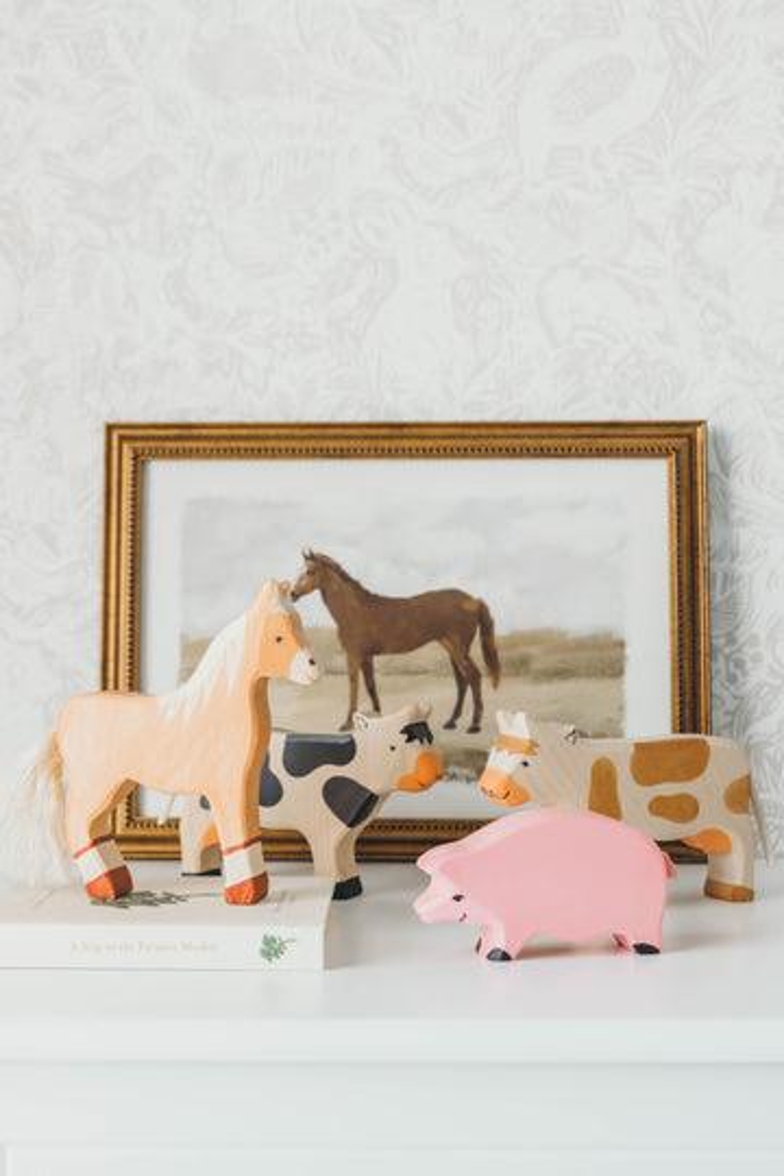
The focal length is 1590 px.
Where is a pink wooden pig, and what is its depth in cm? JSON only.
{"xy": [549, 883], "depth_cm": 75.9}
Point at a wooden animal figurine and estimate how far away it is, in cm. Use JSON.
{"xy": [639, 789], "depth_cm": 83.5}
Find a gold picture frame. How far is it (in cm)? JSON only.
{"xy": [397, 447], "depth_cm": 93.8}
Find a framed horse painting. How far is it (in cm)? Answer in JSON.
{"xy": [417, 582], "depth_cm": 94.0}
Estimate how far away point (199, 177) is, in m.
0.96
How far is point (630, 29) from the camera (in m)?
0.96
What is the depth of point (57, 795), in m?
0.82
